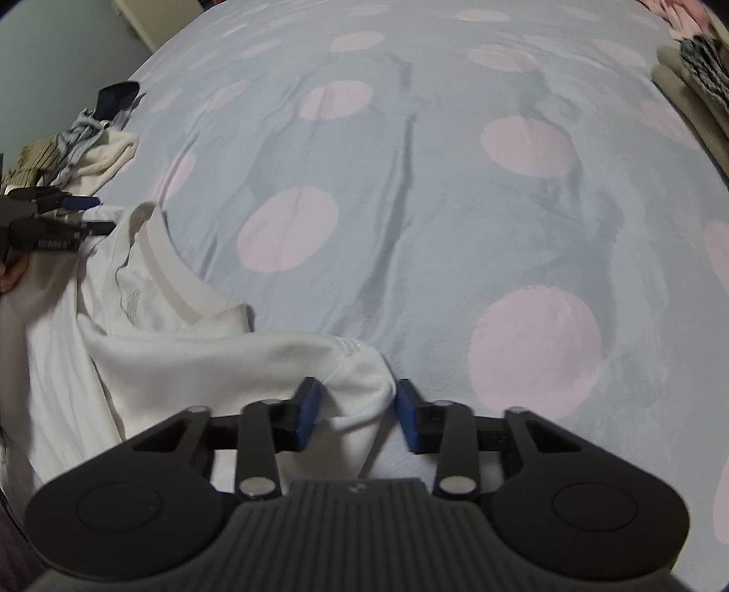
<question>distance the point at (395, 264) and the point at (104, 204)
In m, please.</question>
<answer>about 0.389 meters</answer>
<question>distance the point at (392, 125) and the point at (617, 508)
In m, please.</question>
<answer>about 0.267 meters</answer>
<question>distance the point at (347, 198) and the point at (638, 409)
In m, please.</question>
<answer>about 0.213 meters</answer>
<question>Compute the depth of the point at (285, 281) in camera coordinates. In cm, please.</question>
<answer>about 19.7 centimeters</answer>
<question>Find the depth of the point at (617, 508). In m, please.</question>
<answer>about 0.041 meters</answer>
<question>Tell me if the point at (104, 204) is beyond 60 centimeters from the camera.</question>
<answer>no</answer>
